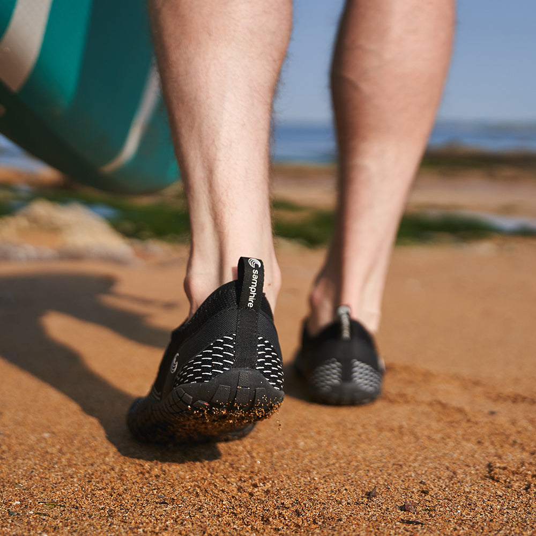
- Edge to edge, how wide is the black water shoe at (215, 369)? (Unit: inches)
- 3.8 in.
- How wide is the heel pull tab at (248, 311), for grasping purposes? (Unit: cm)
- 1.6 cm.
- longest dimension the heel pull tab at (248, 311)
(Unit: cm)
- 8.5 cm.
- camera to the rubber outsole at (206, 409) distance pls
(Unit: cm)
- 62.7 cm.
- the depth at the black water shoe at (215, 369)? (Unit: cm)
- 63.5 cm.
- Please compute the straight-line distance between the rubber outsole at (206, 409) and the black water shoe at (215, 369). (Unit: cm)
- 3.0 cm.
